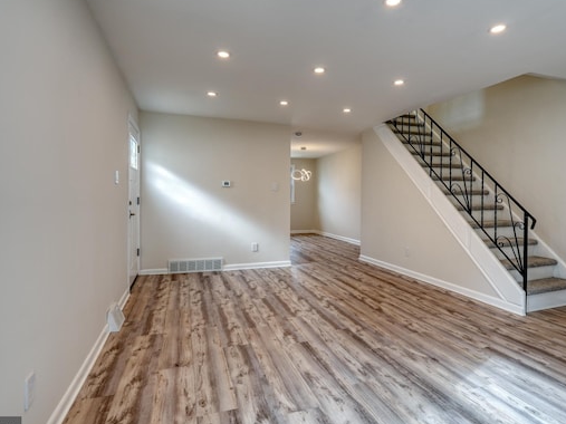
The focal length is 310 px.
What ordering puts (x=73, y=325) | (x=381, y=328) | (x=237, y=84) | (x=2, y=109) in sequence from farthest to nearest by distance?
(x=237, y=84), (x=381, y=328), (x=73, y=325), (x=2, y=109)

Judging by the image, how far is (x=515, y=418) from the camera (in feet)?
5.63

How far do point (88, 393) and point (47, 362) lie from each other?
1.76ft

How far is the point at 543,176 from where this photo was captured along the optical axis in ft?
12.5

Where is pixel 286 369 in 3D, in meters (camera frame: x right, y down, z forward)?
(0.03, 1.12, 2.28)

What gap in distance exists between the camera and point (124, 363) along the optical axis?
7.99 ft

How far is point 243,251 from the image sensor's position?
5.46 meters

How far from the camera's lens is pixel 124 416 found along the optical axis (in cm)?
184

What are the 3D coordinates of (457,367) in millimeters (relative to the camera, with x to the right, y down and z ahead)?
(1273, 1130, 2245)

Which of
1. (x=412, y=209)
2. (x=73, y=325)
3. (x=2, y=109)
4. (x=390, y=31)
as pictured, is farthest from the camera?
(x=412, y=209)

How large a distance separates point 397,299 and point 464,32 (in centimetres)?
285

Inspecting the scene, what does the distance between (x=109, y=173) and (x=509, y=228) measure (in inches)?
192

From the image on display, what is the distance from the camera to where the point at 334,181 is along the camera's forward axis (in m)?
9.17

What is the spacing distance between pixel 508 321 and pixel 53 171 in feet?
12.9

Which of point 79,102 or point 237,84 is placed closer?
point 79,102

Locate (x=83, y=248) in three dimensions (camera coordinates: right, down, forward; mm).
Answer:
(-1354, 243, 2245)

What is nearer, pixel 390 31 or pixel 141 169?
pixel 390 31

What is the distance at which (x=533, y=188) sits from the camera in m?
3.94

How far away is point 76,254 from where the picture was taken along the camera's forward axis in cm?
212

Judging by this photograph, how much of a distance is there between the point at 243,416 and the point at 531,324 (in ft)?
9.57

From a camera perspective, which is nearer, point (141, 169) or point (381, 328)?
point (381, 328)

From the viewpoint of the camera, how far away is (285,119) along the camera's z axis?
5301 millimetres

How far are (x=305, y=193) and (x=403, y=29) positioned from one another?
7934 millimetres
